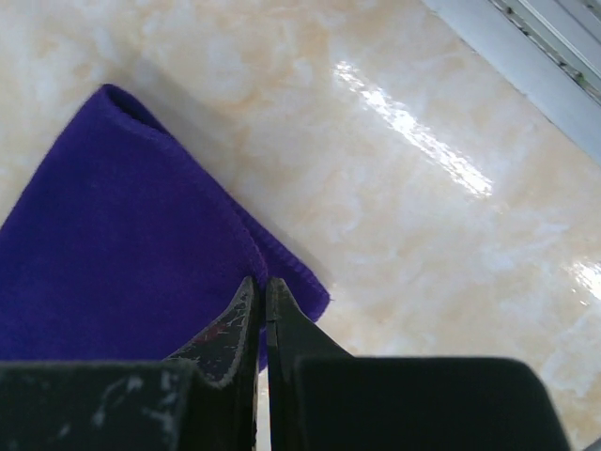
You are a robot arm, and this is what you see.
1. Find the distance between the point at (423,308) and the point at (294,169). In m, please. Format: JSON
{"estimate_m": 0.100}
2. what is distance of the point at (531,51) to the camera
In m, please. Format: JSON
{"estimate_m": 0.191}
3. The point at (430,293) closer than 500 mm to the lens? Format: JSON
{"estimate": true}
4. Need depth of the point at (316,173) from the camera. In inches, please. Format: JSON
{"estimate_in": 7.7}
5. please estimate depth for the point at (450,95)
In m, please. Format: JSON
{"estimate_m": 0.187}
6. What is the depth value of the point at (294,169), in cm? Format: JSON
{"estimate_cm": 19.6}
